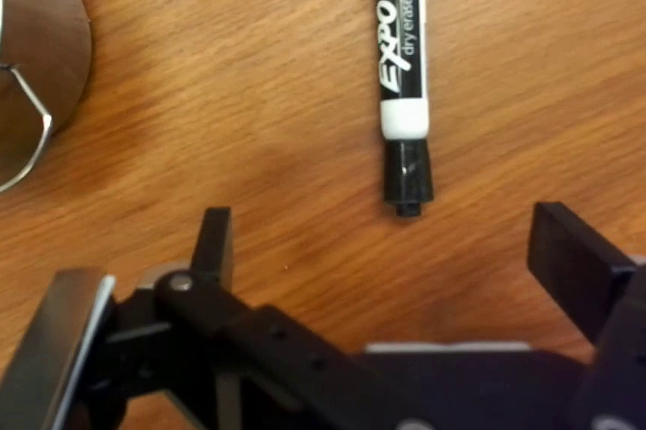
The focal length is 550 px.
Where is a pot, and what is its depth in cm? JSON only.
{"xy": [41, 18], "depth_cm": 17.7}
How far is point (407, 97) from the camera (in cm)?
20.5
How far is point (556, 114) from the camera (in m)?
0.21
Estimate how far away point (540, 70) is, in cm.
21.2
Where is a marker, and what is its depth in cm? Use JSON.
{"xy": [403, 40], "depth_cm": 20.4}
